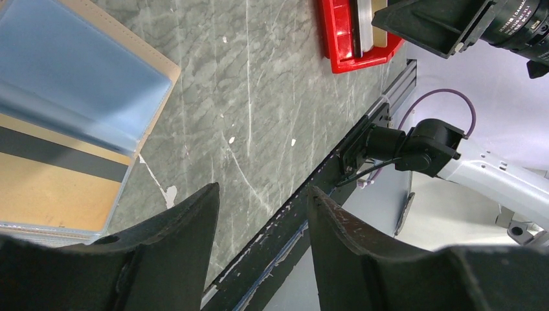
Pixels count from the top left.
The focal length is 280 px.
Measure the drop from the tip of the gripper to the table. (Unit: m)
The tool tip's height over the table is 0.121 m.
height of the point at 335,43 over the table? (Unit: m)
The point at 335,43 is 0.030 m above the table.
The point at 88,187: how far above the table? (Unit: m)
Relative to the table, the height of the point at 88,187 is 0.018 m.
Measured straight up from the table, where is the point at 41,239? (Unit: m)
Measured up from the table, the point at 41,239 is at 0.015 m.
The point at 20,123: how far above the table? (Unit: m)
The point at 20,123 is 0.015 m above the table.
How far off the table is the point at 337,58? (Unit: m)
The point at 337,58 is 0.031 m above the table.
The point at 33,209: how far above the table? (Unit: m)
Measured up from the table, the point at 33,209 is at 0.020 m.
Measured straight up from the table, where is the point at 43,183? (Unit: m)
The point at 43,183 is 0.018 m above the table.
